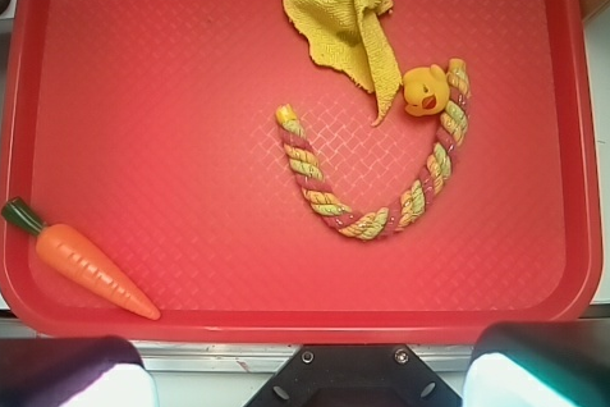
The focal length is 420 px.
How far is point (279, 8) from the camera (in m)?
0.31
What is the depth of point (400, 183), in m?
0.29
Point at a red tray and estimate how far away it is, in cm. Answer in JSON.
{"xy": [160, 90], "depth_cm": 30.9}
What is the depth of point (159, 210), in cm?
29.9
